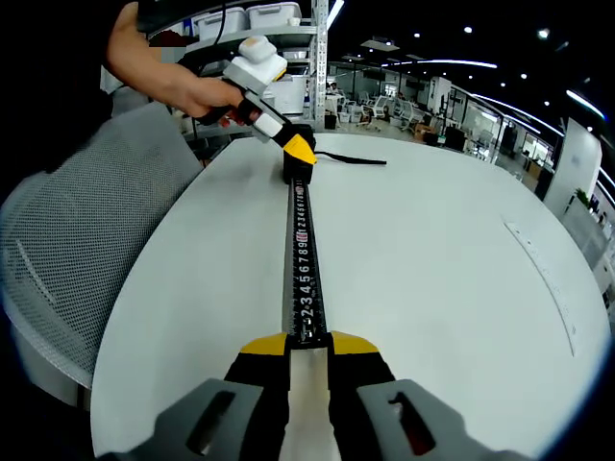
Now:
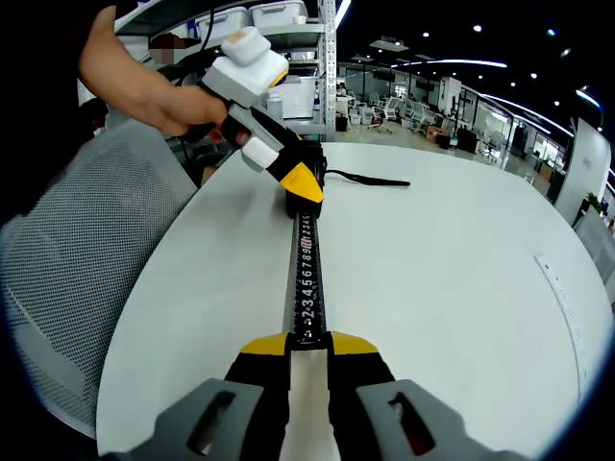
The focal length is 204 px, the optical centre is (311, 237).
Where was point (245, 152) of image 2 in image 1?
[256, 125]
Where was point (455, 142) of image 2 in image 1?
[442, 140]
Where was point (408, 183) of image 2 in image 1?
[386, 163]
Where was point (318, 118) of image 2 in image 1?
[308, 115]
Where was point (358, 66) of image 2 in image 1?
[349, 65]
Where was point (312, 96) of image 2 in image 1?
[303, 94]
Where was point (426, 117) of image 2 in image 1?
[414, 116]
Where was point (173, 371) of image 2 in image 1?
[186, 296]
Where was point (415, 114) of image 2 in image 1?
[404, 113]
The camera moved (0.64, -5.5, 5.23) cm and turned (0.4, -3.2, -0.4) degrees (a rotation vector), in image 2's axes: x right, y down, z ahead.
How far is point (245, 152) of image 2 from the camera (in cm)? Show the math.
Same point in image 1: (256, 125)
Lens distortion: too large to triangulate
Depth: about 17.0 cm
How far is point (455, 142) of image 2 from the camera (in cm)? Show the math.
Same point in image 1: (442, 140)
Lens distortion: too large to triangulate
Depth: about 329.9 cm
